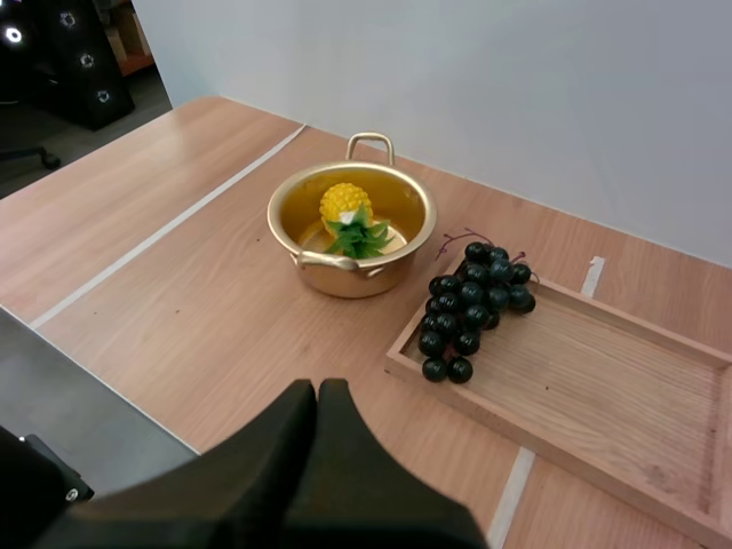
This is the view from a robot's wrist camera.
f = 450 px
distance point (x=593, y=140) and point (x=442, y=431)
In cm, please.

Just about 34.6 cm.

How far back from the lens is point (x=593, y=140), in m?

Estimated at 0.470 m.

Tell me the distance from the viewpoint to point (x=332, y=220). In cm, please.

Roughly 45.9 cm.

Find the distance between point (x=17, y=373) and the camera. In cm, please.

Roughly 124.9 cm.

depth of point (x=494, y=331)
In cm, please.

It's roughly 41.2 cm from the lens.

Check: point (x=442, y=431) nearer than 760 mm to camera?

yes

